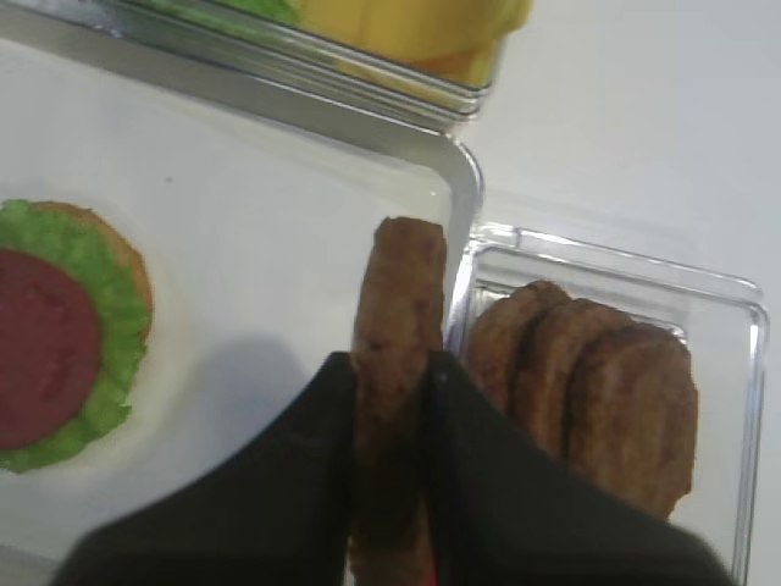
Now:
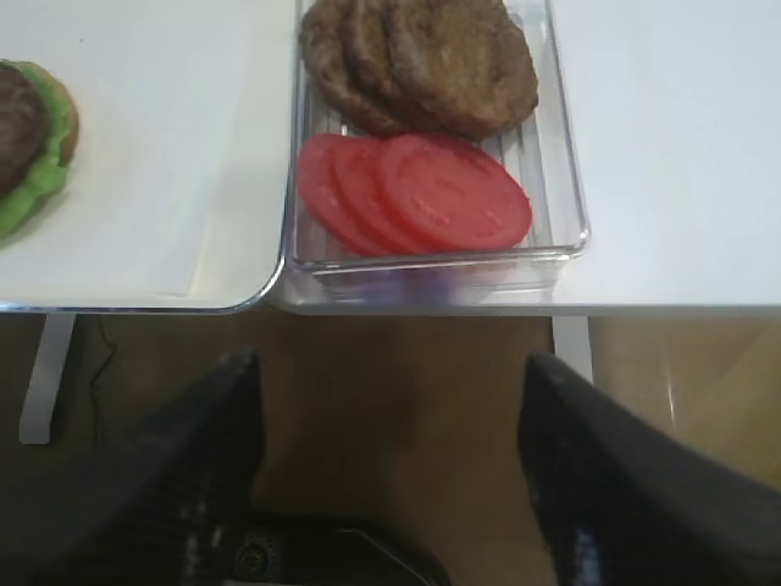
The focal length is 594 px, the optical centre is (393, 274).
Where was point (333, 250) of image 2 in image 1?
out of view
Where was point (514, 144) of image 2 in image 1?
hidden
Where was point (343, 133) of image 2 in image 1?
hidden
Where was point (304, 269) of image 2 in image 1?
out of view
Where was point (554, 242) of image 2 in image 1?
out of view
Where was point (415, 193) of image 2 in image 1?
out of view
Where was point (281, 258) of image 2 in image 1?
out of view
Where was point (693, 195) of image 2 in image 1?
out of view
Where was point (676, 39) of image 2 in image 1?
out of view
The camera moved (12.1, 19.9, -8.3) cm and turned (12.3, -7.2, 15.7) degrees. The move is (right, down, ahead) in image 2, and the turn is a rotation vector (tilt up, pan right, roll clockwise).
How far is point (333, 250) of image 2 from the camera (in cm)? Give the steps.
Match in image 1: out of view, so can't triangulate
Estimated depth ≈ 26.6 cm
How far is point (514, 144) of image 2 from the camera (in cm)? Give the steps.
Match in image 1: hidden, so can't triangulate
Estimated depth ≈ 32.5 cm
